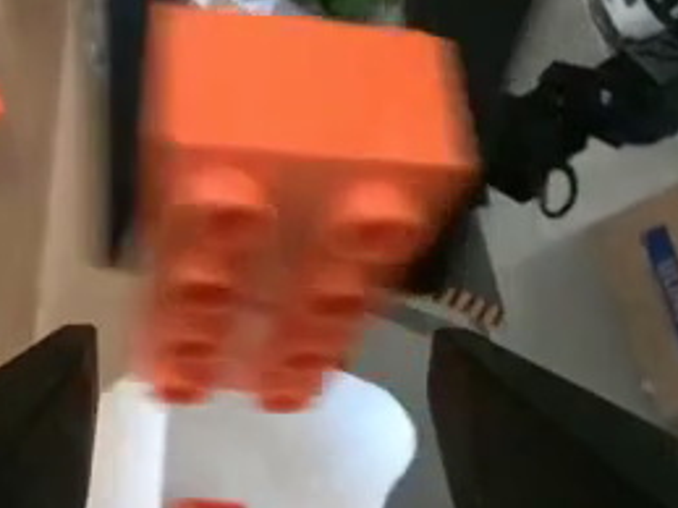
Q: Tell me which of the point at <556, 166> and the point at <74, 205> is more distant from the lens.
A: the point at <556, 166>
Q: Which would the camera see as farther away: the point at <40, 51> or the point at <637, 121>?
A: the point at <637, 121>
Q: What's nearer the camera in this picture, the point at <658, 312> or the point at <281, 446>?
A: the point at <281, 446>
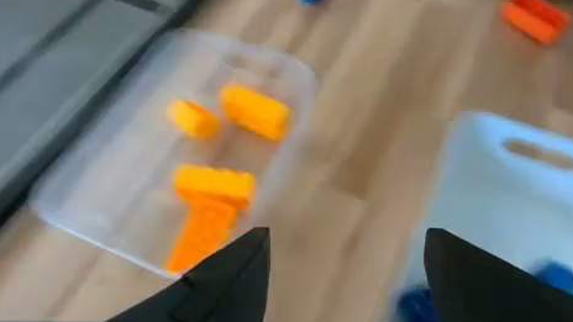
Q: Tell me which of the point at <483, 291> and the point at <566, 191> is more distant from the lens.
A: the point at <566, 191>
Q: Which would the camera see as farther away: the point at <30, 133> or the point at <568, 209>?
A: the point at <30, 133>
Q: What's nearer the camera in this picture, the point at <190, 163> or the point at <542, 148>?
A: the point at <542, 148>
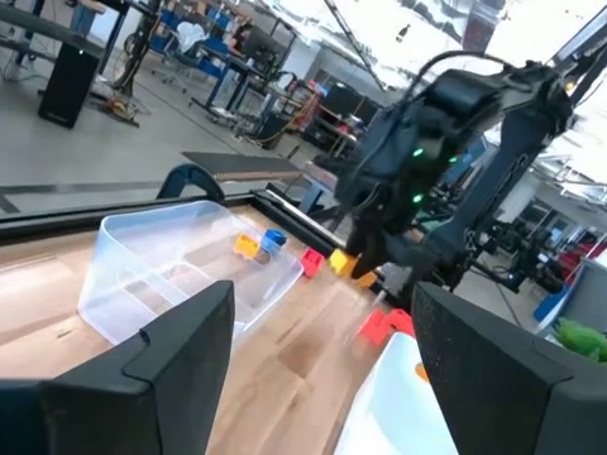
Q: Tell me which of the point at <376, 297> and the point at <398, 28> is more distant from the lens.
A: the point at <398, 28>
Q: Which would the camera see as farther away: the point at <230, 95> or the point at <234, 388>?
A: the point at <230, 95>
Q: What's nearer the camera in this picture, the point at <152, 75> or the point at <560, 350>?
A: the point at <560, 350>
